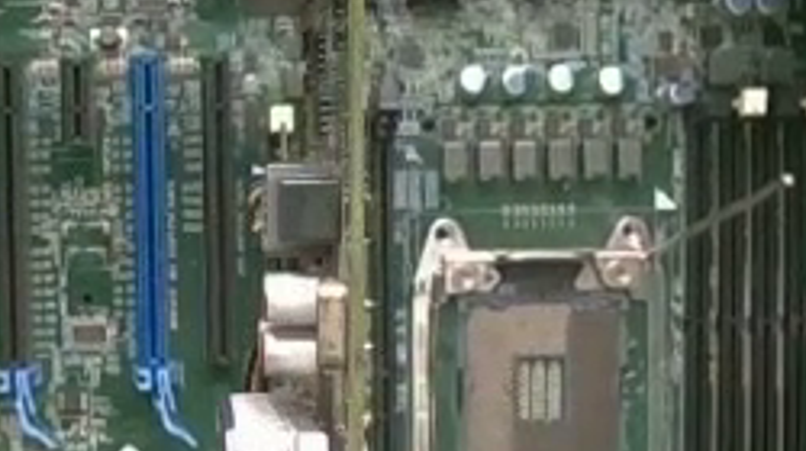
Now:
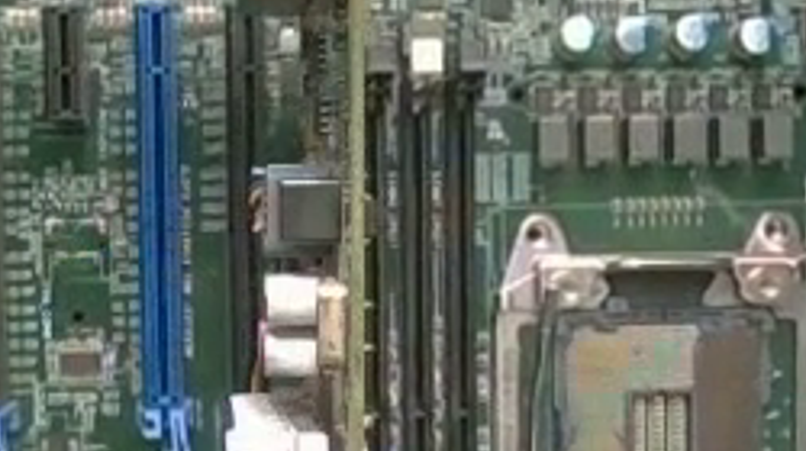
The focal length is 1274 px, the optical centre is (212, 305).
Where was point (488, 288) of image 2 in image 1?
[405, 276]
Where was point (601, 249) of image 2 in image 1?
[492, 245]
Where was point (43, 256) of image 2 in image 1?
[60, 251]
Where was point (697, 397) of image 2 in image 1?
[570, 361]
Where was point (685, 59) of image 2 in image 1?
[559, 98]
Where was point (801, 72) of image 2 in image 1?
[650, 107]
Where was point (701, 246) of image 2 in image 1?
[571, 243]
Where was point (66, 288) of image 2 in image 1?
[78, 275]
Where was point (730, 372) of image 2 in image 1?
[595, 341]
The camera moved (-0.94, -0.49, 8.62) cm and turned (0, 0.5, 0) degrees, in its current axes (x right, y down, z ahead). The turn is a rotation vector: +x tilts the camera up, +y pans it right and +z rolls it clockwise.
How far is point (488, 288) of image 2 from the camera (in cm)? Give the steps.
Match in image 1: (405, 276)
Lens distortion: small
Corrected for the turn = (405, 276) rotated by (0, -0.5, 0) degrees = (394, 276)
Shift in x = 394 - 488 = -94 px
Pixels from centre = 394 - 212 = 182 px
Depth = (focal length * move right - pixels from centre * move ahead) / shift = (1274 * (-0.94) - 182 * 8.62) / (-94) = (-1197.56 - 1568.84) / (-94) = -2766.4 / (-94) = 29.4 cm
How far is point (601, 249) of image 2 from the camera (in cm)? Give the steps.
Match in image 1: (492, 245)
Lens distortion: small
Corrected for the turn = (492, 245) rotated by (0, -0.5, 0) degrees = (480, 245)
Shift in x = 480 - 601 = -121 px
Pixels from centre = 480 - 212 = 268 px
Depth = (focal length * move right - pixels from centre * move ahead) / shift = (1274 * (-0.94) - 268 * 8.62) / (-121) = (-1197.56 - 2310.16) / (-121) = -3507.72 / (-121) = 29.0 cm
